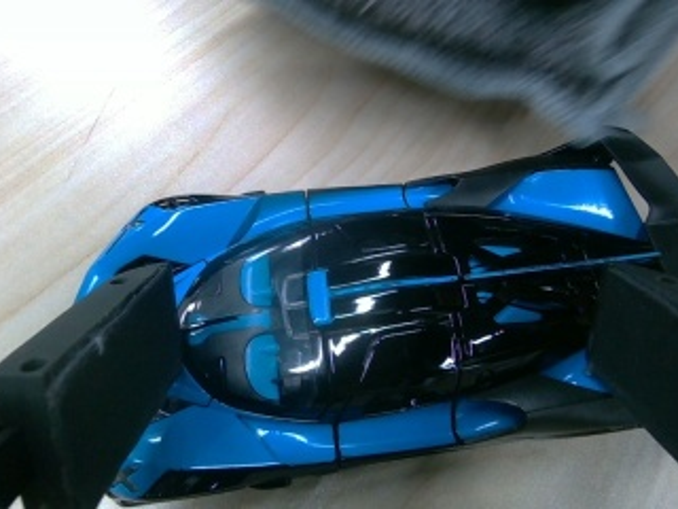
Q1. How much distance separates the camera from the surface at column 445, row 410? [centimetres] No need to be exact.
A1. Approximately 9 centimetres.

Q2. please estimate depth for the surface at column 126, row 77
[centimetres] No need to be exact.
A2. Approximately 16 centimetres.

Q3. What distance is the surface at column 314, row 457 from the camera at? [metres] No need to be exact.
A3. Approximately 0.09 metres.

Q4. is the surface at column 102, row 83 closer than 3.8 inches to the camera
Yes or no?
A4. No.

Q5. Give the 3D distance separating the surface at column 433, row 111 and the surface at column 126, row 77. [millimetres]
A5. Approximately 107 millimetres.

